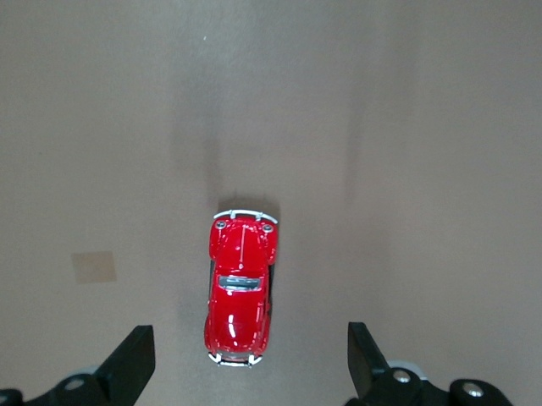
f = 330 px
**how wide the toy at (241, 288) is?**
approx. 40 millimetres

**What's the biggest dimension of the toy at (241, 288)?**
approx. 114 millimetres

**how far away is the toy at (241, 288) from the camera in this shot**
approx. 209 millimetres

